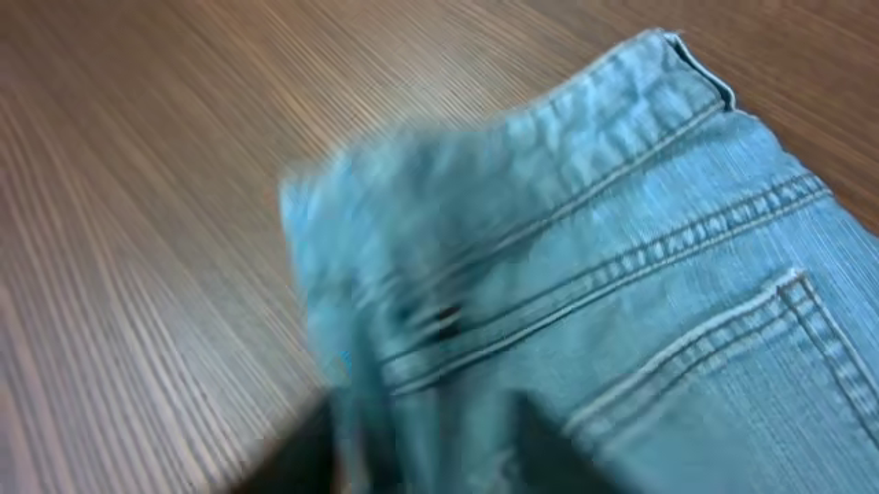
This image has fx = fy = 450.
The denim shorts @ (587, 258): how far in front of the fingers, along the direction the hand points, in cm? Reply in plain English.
About 10.3 cm.
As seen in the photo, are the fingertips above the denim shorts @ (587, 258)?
No.
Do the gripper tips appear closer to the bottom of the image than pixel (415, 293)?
Yes.
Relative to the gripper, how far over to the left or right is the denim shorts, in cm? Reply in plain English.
For the denim shorts: 6.5 cm right.
